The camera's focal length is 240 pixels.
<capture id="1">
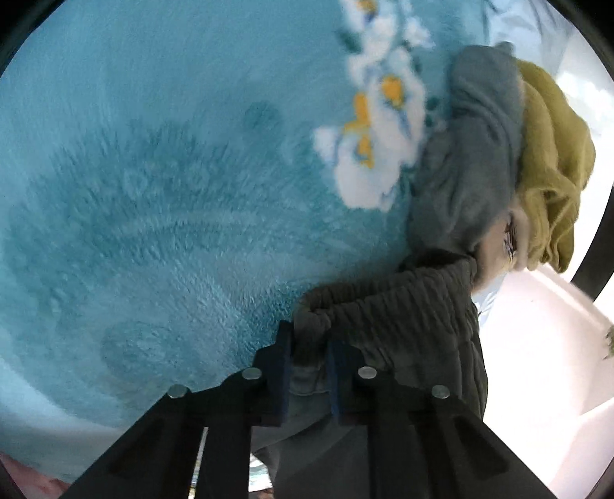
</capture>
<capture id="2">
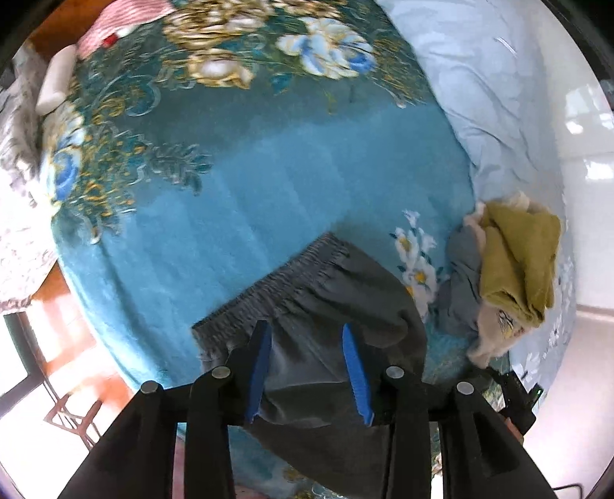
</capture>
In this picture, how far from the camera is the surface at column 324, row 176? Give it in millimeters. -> I'd estimate 335 millimetres.
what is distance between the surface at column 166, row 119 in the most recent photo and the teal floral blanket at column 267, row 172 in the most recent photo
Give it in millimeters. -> Somewhere around 180 millimetres.
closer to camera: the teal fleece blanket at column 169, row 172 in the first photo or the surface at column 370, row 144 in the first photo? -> Should be the teal fleece blanket at column 169, row 172 in the first photo.
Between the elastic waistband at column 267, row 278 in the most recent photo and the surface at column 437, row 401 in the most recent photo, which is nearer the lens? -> It's the surface at column 437, row 401 in the most recent photo.
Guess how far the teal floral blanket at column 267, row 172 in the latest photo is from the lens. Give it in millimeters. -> Around 312 millimetres.
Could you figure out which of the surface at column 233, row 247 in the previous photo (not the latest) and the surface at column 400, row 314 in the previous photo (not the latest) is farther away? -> I think the surface at column 400, row 314 in the previous photo (not the latest).
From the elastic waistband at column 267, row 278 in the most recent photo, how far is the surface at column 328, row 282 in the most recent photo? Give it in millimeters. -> Roughly 78 millimetres in a straight line.
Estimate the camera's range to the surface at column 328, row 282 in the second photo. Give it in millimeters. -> Roughly 305 millimetres.
